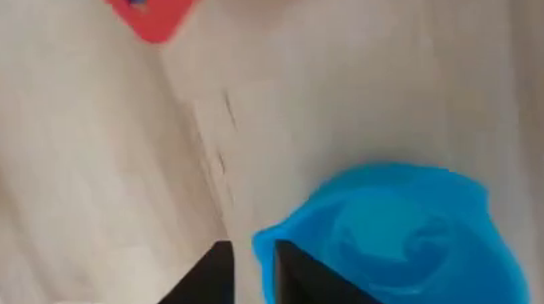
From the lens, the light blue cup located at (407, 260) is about 136 millimetres away.
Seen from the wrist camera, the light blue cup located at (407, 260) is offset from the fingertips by 51 millimetres to the right.
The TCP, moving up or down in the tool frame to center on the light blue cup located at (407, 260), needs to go 16 millimetres down.
